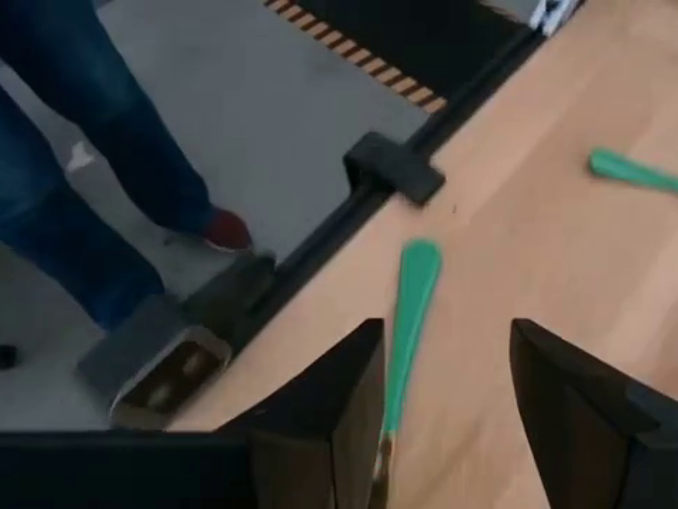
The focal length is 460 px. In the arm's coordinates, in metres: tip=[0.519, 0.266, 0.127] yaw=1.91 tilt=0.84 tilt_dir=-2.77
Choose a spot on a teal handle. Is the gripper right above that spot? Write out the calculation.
Teal handle: at (612, 167)
Where the gripper would land: (440, 416)
Gap right in the image ≈ 0.106 m
Gap up in the image ≈ 0.138 m
Image right, in the arm's axes = (cos(yaw), sin(yaw)) = (cos(1.91), sin(1.91)) = (-0.333, 0.943)
Image up, in the arm's axes = (-sin(yaw), cos(yaw)) = (-0.943, -0.333)
Move = gap right * image right + gap up * image up = 0.106 * (-0.333, 0.943) + 0.138 * (-0.943, -0.333) = (-0.165, 0.054) m
Goal = tip + move = (0.519, 0.266) + (-0.165, 0.054) = (0.354, 0.320) m
Distance to move = sqrt((-0.165)^2 + 0.054^2) = 0.174 m
Lined up (within 0.02 m)? 0.174 >= 0.02, so no
